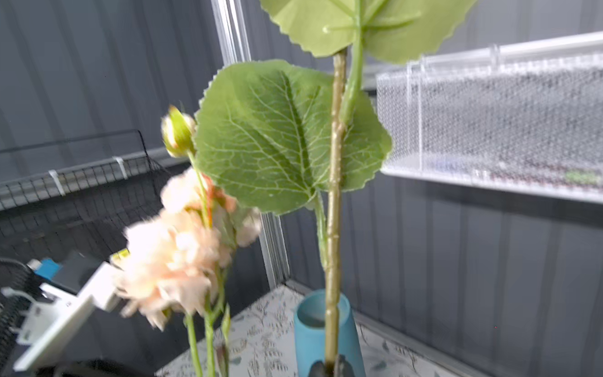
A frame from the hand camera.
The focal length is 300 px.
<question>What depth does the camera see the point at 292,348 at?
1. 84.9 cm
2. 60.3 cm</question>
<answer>2</answer>
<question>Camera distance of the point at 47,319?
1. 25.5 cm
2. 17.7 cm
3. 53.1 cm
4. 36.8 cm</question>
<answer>1</answer>
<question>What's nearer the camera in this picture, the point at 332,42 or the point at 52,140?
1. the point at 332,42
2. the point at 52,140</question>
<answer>1</answer>
